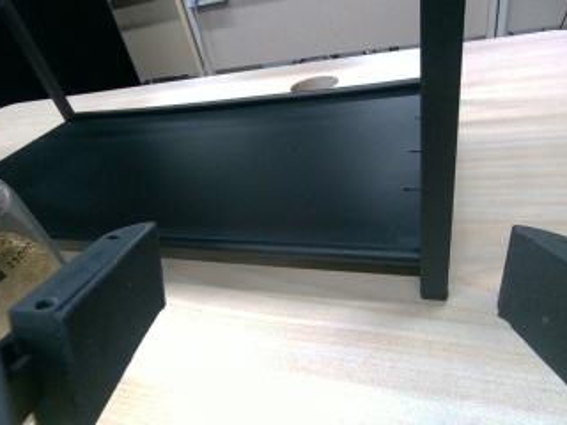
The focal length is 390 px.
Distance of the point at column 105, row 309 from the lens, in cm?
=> 7.1
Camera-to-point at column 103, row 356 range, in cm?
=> 7.0
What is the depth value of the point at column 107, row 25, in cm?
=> 128.2
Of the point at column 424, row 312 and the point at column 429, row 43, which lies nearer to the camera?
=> point at column 429, row 43
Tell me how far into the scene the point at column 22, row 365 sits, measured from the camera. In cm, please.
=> 5.9
